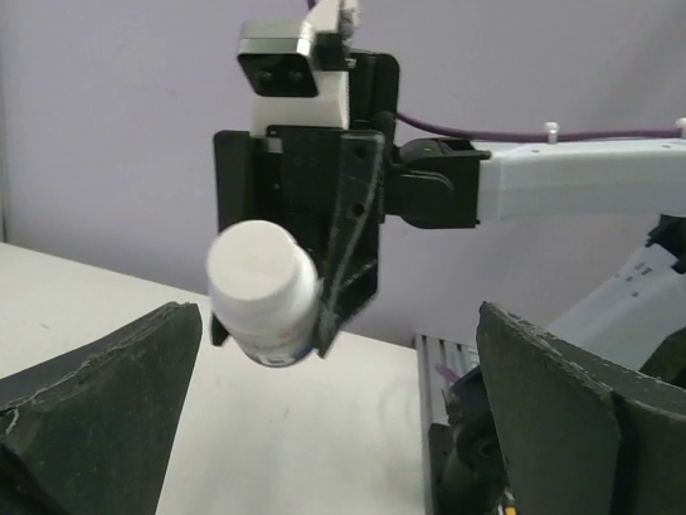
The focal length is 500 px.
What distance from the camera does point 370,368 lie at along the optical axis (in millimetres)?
703

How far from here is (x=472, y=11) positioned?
2.033ft

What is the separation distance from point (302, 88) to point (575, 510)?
0.258m

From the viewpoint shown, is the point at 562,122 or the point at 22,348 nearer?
the point at 22,348

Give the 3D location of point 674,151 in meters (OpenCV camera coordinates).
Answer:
(0.235, -0.075, 0.351)

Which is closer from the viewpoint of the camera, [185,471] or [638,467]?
[638,467]

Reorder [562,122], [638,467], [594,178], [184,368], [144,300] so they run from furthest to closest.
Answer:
1. [144,300]
2. [562,122]
3. [594,178]
4. [184,368]
5. [638,467]

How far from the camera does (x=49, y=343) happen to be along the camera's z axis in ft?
1.959

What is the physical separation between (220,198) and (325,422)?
38.4 centimetres

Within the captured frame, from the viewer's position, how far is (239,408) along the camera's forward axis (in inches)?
22.69

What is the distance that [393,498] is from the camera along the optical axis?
515 mm

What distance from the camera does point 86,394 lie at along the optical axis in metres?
0.085

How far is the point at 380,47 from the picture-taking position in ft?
2.119

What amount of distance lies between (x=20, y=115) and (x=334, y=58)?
66.7 cm

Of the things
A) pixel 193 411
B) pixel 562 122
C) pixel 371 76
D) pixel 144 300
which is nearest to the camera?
pixel 371 76

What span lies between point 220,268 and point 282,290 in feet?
0.095

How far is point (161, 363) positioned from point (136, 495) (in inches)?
1.16

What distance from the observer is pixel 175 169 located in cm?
74.5

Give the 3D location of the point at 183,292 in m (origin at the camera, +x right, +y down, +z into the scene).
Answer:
(-0.249, 0.055, 0.764)

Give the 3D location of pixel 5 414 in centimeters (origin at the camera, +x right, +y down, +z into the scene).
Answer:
(-4.6, 2.1, 6.5)

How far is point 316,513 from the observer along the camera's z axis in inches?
18.82

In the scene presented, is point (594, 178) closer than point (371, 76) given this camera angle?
No

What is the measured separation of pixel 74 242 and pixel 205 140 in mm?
298
